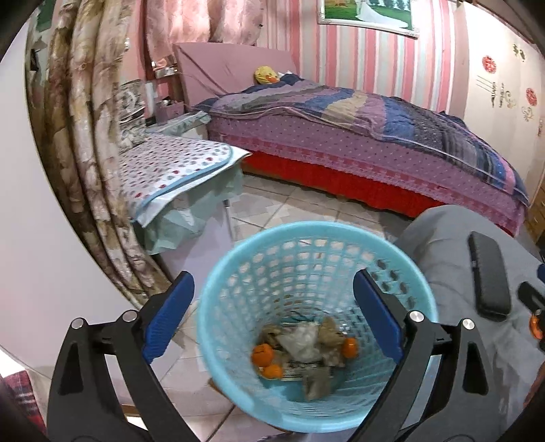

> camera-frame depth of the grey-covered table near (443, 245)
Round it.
The camera is 25 centimetres from the grey-covered table near (443, 245).
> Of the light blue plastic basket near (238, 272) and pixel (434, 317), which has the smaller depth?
Pixel (434, 317) is nearer the lens.
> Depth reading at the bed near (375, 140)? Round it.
The depth is 85 centimetres.
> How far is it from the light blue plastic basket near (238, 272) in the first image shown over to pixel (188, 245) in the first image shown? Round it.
Just about 43 centimetres.
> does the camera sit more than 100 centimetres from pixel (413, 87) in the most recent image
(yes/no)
yes
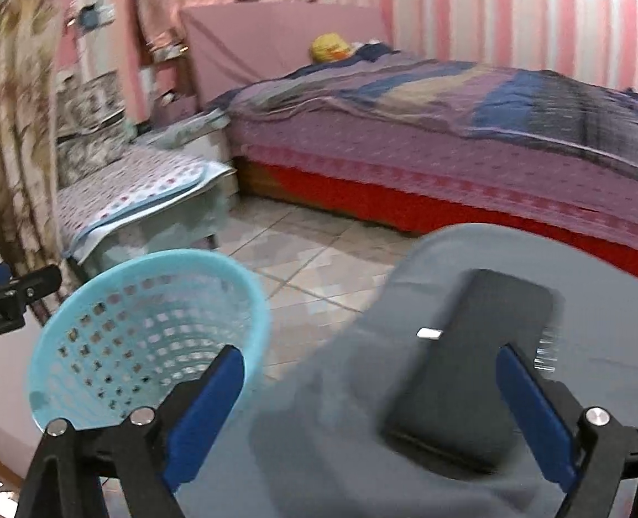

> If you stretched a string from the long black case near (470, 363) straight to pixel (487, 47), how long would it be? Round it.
Close to 286 centimetres.
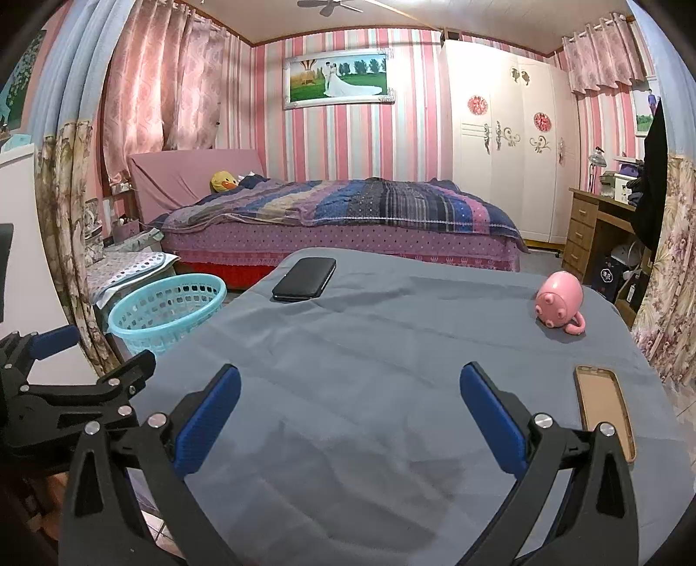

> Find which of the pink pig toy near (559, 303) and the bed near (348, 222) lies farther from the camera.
The bed is farther.
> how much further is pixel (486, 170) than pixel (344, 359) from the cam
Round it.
It's 186 centimetres deeper.
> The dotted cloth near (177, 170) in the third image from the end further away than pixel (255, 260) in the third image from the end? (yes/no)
yes
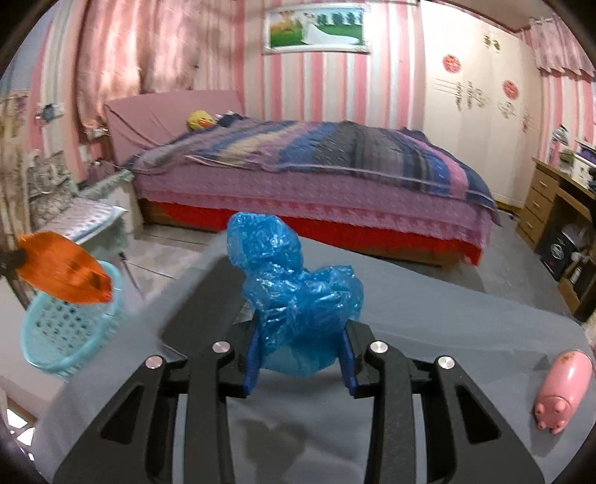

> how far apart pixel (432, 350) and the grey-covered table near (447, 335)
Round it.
roughly 3 centimetres
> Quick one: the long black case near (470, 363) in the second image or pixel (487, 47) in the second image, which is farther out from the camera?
Pixel (487, 47) in the second image is further away.
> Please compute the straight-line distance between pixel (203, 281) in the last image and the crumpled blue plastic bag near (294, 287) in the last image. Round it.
21 centimetres or so.
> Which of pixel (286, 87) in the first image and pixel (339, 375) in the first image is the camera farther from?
pixel (286, 87) in the first image
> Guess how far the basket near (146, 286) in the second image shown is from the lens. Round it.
Approximately 36 centimetres.
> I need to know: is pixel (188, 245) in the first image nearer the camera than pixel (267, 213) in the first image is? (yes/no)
yes
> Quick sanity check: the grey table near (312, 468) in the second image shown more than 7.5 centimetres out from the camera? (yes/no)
yes
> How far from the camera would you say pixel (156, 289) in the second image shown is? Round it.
Pixel (156, 289) in the second image shown sits about 36 centimetres away.
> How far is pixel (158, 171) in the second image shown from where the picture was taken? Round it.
Depth: 71 centimetres.
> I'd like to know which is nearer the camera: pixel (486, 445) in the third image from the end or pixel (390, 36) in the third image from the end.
Should be pixel (486, 445) in the third image from the end.
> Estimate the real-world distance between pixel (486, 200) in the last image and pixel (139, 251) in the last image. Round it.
roughly 185 centimetres
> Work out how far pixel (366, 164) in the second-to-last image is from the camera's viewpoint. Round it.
The depth is 290 centimetres.
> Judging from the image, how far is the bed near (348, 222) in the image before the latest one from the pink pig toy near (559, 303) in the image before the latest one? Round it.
Estimated: 101 centimetres.
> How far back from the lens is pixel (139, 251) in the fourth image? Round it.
Maybe 117 centimetres.
